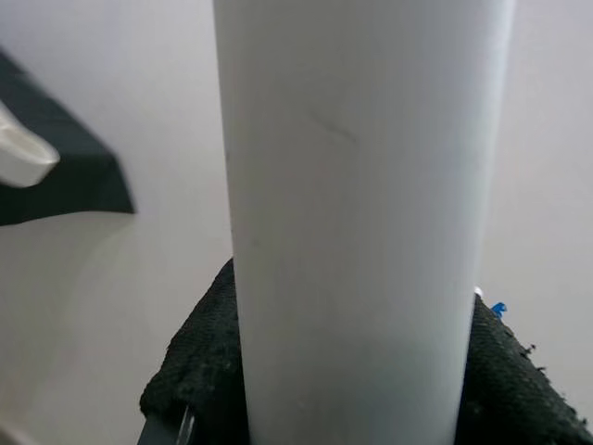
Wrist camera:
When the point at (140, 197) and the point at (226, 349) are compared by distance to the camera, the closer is the point at (226, 349).
